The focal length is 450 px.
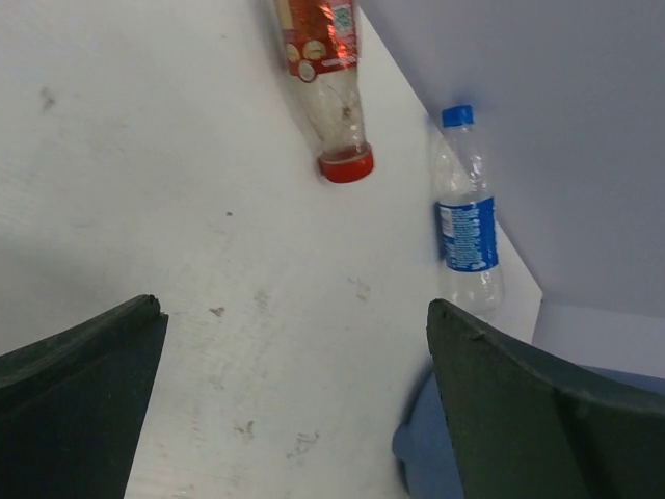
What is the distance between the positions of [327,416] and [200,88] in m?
0.283

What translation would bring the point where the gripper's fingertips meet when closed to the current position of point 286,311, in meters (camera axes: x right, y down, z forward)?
(-0.023, 0.029, 0.196)

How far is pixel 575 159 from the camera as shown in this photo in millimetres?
483

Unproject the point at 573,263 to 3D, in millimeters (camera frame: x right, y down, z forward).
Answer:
(361, 21, 693)

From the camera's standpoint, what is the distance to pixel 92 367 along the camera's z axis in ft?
0.323

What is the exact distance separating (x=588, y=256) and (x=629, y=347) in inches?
9.13

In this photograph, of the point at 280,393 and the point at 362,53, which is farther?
the point at 362,53

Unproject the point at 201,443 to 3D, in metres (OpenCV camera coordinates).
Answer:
(-0.088, 0.129, 0.293)

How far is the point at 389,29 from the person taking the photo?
1.330 ft

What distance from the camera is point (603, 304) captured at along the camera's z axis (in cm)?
78.1

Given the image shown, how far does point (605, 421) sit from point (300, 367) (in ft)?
1.036

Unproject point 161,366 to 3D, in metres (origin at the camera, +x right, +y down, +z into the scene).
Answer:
(-0.105, 0.071, 0.268)

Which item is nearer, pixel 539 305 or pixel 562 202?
pixel 562 202

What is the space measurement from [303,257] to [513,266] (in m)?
0.459

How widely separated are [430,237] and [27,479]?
459 millimetres

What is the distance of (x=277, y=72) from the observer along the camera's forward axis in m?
0.321

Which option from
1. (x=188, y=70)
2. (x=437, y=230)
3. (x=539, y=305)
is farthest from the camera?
(x=539, y=305)

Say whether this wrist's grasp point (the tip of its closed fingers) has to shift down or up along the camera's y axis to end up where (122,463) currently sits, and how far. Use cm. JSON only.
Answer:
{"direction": "down", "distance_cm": 3.7}

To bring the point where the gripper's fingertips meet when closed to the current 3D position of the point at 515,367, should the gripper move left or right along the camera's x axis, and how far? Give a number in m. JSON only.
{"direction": "right", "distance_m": 0.049}

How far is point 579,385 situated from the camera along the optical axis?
0.260ft

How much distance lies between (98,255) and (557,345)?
0.816 m

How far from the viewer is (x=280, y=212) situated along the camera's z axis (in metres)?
0.332

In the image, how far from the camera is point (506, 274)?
68.0cm

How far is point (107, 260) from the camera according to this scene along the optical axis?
23.9cm

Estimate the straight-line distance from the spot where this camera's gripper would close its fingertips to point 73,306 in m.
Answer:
0.146

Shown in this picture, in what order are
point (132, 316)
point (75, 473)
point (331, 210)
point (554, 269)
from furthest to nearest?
point (554, 269) → point (331, 210) → point (132, 316) → point (75, 473)

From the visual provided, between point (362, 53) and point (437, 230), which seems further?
point (437, 230)
